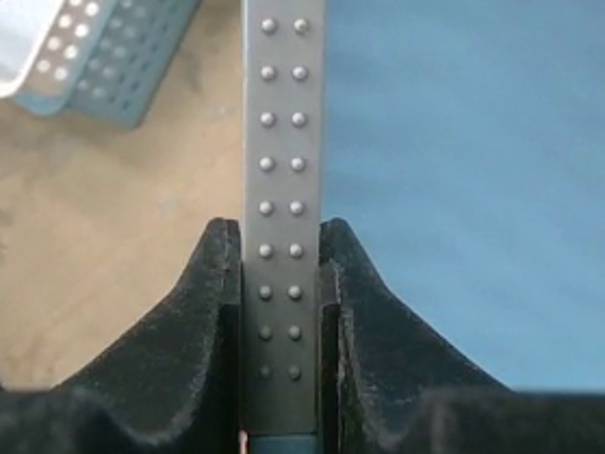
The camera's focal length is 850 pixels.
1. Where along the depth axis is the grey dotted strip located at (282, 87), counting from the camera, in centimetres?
About 11.3 cm
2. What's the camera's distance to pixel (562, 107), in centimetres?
About 23.1 cm
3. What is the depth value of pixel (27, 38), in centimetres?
About 61.9 cm
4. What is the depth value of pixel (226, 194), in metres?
About 0.559 m
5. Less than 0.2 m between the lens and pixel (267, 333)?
Yes
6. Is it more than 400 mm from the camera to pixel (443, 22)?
No
